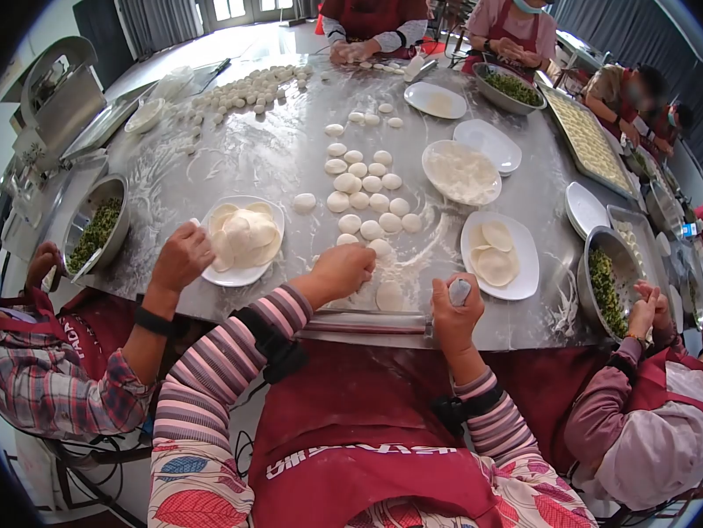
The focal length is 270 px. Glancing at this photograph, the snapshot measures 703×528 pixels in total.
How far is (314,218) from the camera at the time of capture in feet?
1.642

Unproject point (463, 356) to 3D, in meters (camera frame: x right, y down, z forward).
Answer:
(0.156, 0.130, 0.341)

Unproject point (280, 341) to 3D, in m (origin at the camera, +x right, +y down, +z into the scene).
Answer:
(-0.086, 0.092, 0.306)

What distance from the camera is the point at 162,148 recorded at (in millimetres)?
604

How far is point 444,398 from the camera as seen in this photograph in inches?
13.79

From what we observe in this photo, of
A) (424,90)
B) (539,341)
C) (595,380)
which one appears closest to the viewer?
(595,380)

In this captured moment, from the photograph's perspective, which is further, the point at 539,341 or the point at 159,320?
the point at 539,341

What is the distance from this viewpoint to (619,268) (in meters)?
0.439

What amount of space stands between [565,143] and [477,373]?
912 mm

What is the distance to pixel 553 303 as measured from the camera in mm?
445

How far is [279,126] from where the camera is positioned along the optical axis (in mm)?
617

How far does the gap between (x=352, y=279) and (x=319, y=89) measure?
0.629 metres

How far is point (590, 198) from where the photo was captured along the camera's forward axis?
0.531 metres

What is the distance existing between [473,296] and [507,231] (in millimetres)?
255

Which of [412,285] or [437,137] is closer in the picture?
[412,285]

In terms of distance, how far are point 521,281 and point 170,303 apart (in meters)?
0.602

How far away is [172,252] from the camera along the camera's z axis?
312 mm

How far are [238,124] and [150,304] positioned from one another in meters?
0.542

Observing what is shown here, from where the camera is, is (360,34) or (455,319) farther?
(360,34)

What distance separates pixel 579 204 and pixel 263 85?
0.982m

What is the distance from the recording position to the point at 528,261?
462 millimetres

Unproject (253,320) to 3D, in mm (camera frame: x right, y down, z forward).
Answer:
(-118, 67, 304)

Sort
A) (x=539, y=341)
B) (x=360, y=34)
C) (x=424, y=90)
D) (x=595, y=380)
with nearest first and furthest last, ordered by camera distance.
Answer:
(x=595, y=380) → (x=539, y=341) → (x=424, y=90) → (x=360, y=34)
